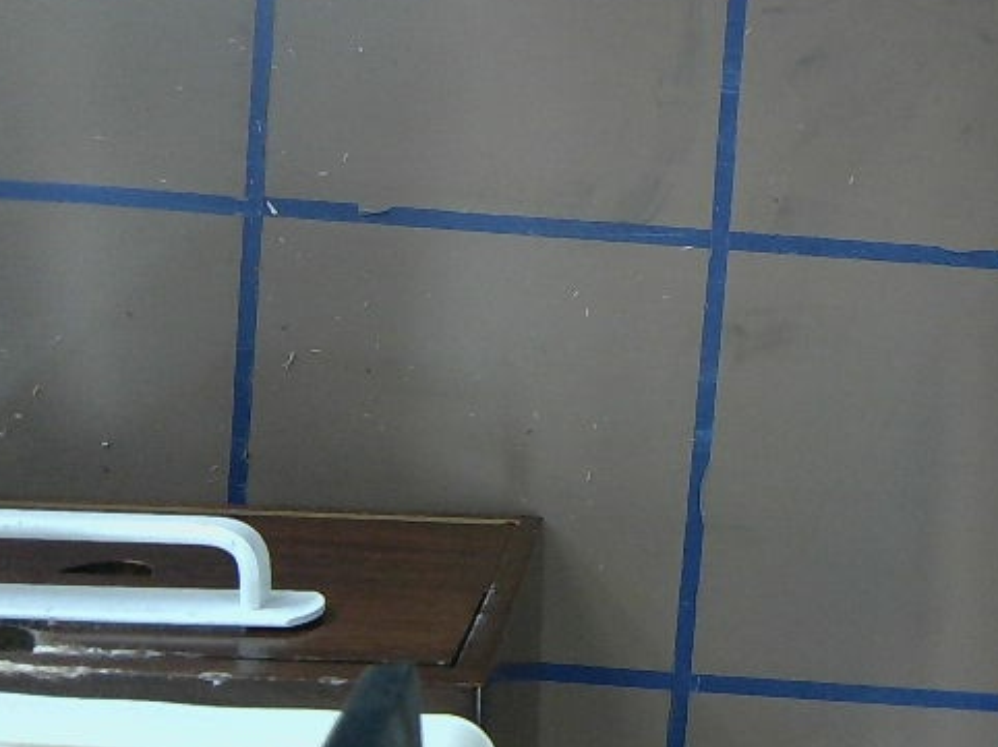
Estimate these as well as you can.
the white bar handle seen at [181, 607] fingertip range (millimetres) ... 296
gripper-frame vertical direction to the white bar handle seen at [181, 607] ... down
